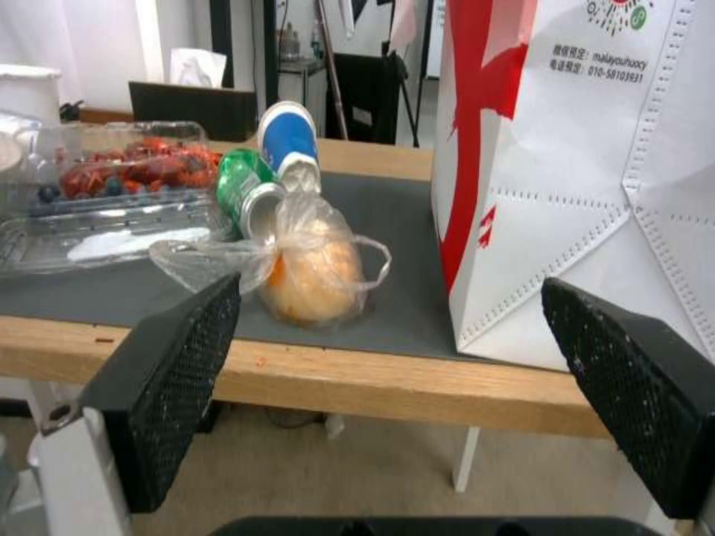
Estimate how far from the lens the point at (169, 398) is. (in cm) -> approximately 8.0 centimetres
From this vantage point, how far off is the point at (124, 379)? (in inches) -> approximately 3.0 inches
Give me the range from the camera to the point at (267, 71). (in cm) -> approximately 139.3 centimetres
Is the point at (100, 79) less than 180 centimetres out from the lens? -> yep
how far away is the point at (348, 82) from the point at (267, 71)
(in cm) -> approximately 138.6 centimetres
